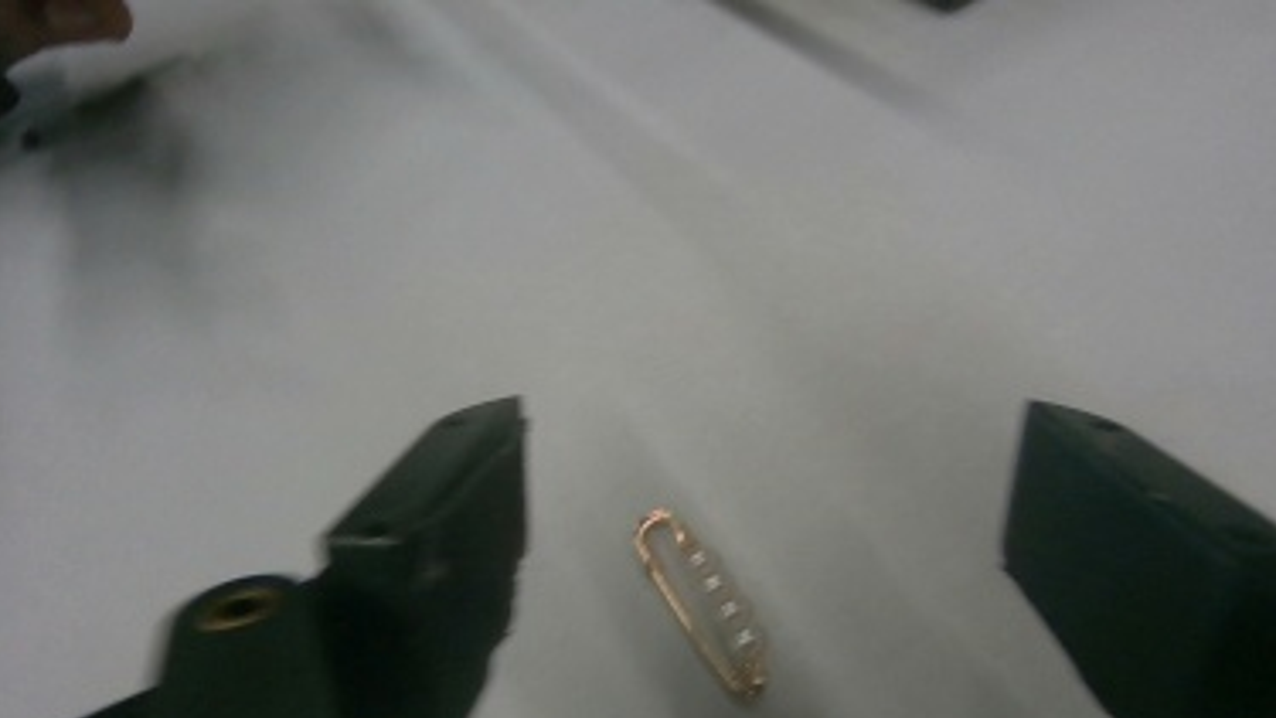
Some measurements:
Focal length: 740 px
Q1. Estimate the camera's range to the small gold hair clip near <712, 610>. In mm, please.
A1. 133 millimetres

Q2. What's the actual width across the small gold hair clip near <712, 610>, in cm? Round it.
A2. 1 centimetre

